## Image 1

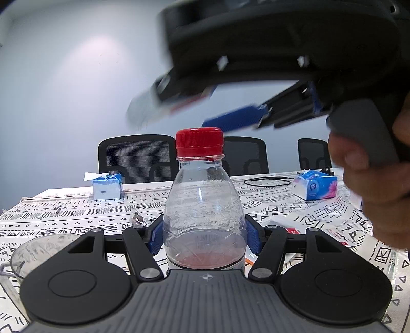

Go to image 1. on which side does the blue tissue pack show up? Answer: left
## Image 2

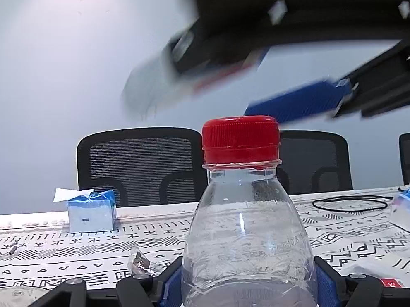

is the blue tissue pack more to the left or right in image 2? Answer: left
